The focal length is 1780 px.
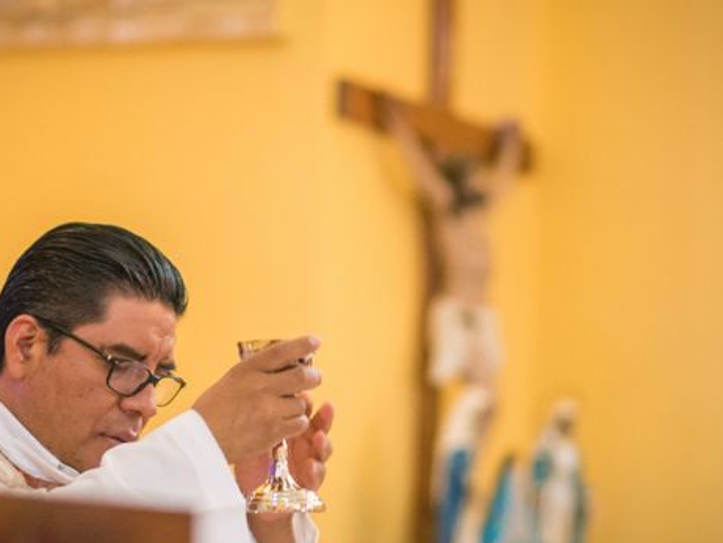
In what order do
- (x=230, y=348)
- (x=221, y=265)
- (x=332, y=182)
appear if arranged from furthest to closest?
1. (x=332, y=182)
2. (x=221, y=265)
3. (x=230, y=348)

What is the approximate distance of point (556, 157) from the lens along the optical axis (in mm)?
8461

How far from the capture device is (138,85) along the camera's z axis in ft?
21.5

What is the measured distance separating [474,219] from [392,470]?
1093mm

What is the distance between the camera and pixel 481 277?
739 cm

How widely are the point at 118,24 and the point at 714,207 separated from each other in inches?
116

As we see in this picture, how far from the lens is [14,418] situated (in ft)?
7.16

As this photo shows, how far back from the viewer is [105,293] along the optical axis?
214 centimetres

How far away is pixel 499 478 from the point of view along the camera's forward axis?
745 cm

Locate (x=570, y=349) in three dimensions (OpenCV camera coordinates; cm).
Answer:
(98, 37, 837)

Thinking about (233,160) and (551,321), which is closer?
(233,160)

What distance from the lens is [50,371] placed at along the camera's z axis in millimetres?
2153

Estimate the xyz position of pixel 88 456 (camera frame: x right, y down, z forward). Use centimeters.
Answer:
(-33, 23, 217)

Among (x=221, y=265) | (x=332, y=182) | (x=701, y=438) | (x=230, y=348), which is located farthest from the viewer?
(x=701, y=438)

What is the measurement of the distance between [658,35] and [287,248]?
2575 millimetres

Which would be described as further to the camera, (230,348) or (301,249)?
(301,249)

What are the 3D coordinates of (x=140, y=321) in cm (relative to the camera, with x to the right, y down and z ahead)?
(-27, 6, 215)

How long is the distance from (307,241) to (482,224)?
1.11m

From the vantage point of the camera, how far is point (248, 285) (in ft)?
17.5

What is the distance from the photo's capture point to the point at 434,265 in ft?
24.5

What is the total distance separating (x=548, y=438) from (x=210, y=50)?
2.23m

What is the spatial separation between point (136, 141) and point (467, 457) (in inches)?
77.1

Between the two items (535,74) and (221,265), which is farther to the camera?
(535,74)
